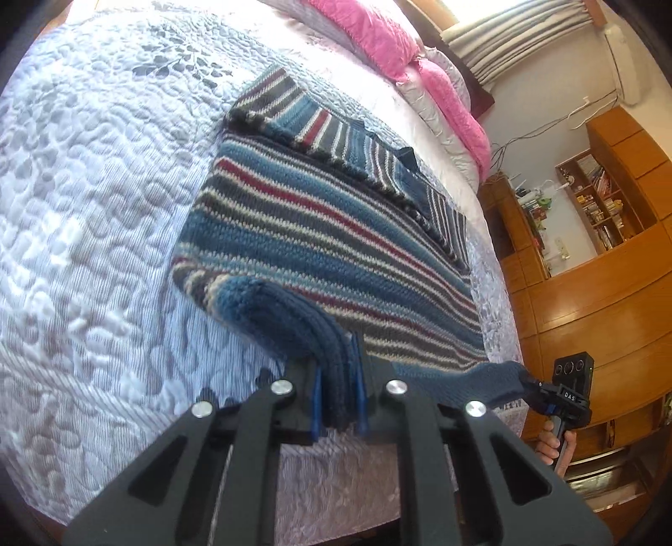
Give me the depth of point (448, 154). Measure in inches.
40.2
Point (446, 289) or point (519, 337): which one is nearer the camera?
point (446, 289)
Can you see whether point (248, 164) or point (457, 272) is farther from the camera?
point (457, 272)
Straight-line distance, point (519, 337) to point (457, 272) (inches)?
60.2
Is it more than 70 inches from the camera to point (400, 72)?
No
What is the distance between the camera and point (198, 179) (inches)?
8.4
